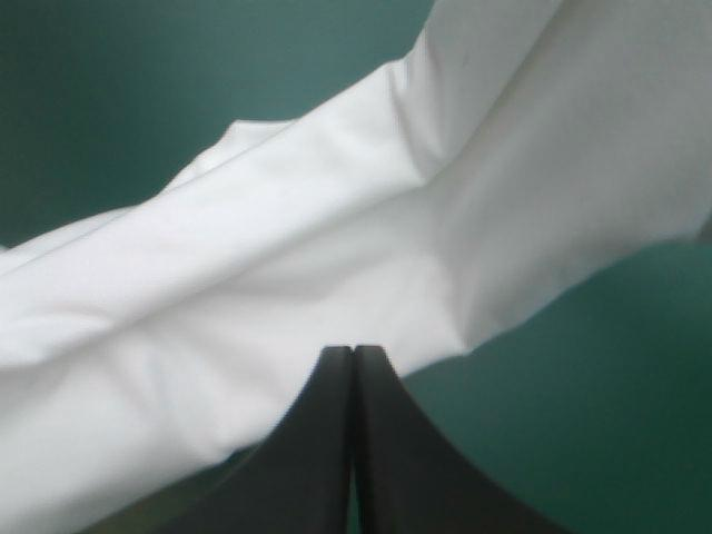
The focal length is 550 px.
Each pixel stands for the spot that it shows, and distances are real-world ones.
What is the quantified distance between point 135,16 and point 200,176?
0.08 m

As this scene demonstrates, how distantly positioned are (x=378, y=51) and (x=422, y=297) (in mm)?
120

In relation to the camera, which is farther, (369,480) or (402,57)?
(402,57)

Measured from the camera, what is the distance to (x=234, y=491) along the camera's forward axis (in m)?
0.07

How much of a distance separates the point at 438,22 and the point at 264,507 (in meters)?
0.24

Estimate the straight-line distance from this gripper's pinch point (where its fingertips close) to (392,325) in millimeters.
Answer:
134

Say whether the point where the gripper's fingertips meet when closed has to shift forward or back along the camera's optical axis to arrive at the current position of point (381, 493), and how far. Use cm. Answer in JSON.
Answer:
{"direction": "back", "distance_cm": 5.4}

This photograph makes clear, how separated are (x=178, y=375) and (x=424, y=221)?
13.2cm

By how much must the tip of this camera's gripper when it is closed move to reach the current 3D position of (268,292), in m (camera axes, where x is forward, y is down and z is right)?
(0.133, -0.007, -0.040)

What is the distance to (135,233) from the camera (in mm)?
248

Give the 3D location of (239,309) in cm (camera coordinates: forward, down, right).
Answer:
(25.2, 3.2, -5.1)

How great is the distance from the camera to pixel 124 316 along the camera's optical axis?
0.24 m

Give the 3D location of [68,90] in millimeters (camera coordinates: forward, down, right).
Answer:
(252, -68, -128)

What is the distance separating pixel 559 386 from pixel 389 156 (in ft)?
0.45

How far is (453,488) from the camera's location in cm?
6.7

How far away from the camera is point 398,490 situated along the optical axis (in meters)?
0.07

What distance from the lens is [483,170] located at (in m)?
0.25

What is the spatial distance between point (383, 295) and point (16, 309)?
0.522ft

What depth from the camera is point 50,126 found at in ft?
0.82

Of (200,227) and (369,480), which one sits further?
(200,227)

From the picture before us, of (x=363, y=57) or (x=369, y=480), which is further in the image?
(x=363, y=57)

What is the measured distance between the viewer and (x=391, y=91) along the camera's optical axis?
10.38 inches

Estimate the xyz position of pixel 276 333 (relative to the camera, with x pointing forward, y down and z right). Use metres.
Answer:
(0.251, 0.043, -0.034)

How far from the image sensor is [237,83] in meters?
0.26

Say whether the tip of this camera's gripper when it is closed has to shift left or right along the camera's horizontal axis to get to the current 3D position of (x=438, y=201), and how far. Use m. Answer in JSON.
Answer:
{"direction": "right", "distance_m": 0.040}
